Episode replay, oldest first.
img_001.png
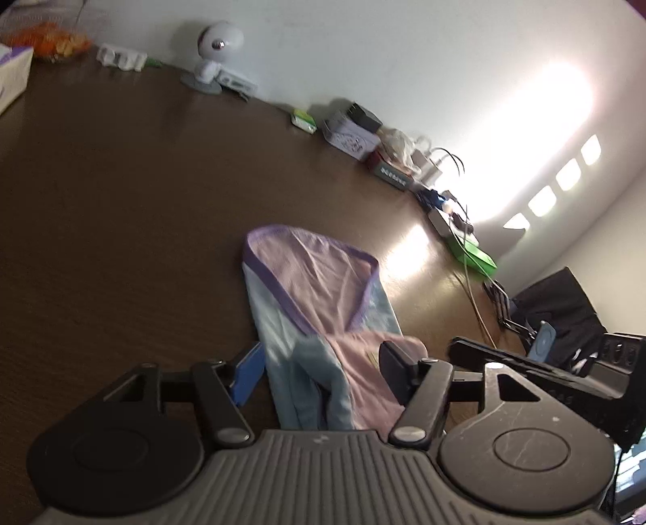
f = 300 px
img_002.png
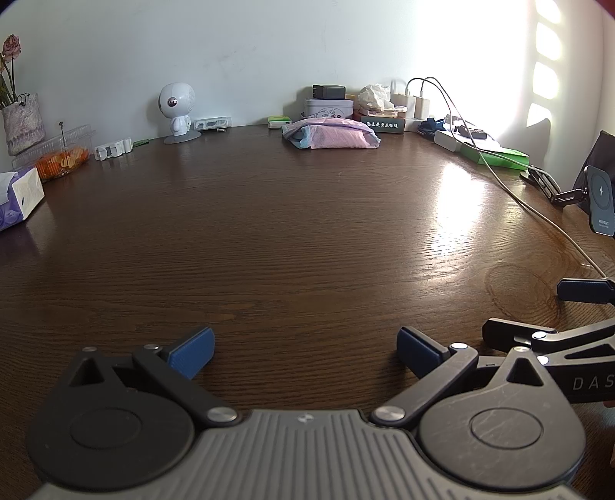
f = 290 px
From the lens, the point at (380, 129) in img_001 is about 25 in away.
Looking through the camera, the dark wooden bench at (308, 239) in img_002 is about 9 in away.
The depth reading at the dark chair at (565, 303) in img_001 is 30 in.
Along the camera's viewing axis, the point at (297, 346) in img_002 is 6 in out.
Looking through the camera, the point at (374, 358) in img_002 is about 6 in away.
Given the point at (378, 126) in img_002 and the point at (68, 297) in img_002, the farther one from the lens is the point at (378, 126) in img_002.
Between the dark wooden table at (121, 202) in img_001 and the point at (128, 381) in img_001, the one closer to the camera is the point at (128, 381) in img_001.
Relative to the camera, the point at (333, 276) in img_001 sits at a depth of 12 in.
